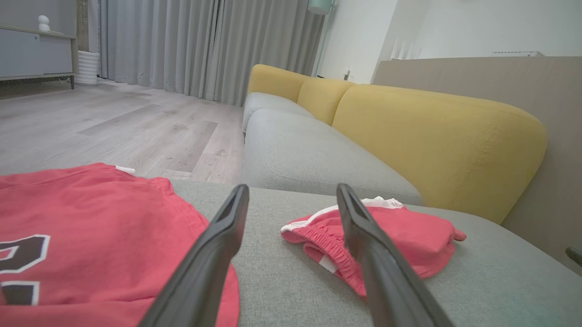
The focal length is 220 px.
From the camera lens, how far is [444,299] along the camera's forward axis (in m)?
0.24

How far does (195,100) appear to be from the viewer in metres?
3.02

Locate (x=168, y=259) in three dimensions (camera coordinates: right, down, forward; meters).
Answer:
(-0.112, 0.078, 0.201)

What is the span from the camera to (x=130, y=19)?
274.1 cm

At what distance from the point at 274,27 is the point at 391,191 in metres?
3.29

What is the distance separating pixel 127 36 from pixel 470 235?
12.937 feet

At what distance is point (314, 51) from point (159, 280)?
12.282 feet

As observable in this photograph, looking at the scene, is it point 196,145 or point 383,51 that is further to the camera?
point 383,51

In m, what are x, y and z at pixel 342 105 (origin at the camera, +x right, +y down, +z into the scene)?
(0.360, -0.477, 1.551)

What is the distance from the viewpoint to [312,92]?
2.18 meters

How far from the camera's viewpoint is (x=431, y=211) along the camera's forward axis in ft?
1.71

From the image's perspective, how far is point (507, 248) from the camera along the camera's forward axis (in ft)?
1.37

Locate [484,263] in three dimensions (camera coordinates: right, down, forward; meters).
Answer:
(0.303, 0.141, 0.337)

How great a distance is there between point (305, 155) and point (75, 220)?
0.58 m

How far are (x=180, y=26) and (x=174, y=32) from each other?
0.12 meters

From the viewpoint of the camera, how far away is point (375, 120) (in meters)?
1.14

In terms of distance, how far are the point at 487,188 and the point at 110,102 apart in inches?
106.12

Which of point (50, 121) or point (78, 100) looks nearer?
point (50, 121)

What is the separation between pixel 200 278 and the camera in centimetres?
6.1

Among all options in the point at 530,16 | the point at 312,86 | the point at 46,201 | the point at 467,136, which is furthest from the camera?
the point at 312,86

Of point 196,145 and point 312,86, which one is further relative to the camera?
point 312,86

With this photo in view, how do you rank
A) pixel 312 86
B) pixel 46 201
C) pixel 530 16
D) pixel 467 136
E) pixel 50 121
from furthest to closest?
1. pixel 312 86
2. pixel 50 121
3. pixel 530 16
4. pixel 467 136
5. pixel 46 201

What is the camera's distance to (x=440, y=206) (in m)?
0.72
